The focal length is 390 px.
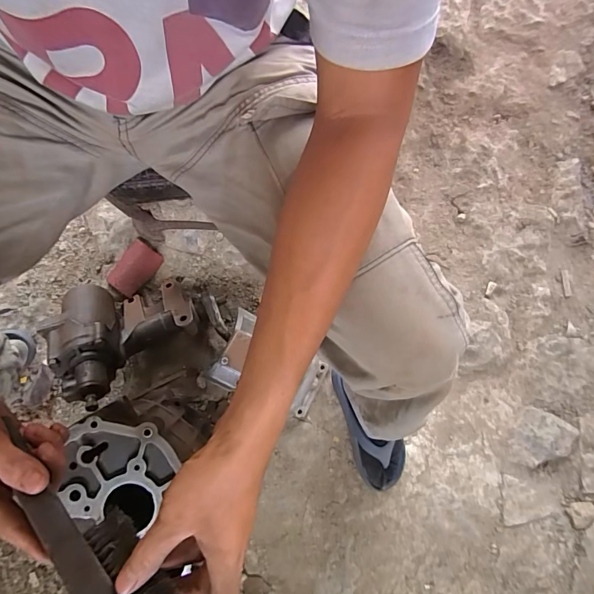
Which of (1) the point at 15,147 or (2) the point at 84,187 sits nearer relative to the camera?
(1) the point at 15,147

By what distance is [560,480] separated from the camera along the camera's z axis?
736 millimetres

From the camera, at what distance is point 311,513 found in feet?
2.374

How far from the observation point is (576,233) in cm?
81.1

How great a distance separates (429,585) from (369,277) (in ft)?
2.236

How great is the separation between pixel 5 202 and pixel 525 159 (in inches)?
36.22

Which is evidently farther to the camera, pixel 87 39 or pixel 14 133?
pixel 14 133

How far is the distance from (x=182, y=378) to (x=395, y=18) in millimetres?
658

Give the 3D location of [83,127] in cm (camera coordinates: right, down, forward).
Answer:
(-21.4, -16.9, 38.9)

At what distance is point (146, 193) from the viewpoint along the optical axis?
1.735 feet

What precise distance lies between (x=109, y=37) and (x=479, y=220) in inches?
29.15

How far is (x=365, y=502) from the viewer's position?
0.727m

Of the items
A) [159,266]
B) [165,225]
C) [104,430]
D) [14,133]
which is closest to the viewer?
[14,133]

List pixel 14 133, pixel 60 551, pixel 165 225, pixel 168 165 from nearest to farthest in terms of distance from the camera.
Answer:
pixel 60 551 → pixel 14 133 → pixel 168 165 → pixel 165 225

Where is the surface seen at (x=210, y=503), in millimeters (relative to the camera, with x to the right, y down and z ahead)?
(-55, 131, 247)

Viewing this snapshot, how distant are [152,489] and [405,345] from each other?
0.378 metres

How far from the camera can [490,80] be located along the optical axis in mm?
838

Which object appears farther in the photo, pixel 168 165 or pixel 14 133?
pixel 168 165

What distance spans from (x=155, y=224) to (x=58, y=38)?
0.423 meters

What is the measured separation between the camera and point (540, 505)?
724mm

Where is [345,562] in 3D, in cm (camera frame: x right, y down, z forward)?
(8.8, 47.9, 70.0)

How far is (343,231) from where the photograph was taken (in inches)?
10.30

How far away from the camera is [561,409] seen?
0.760 metres
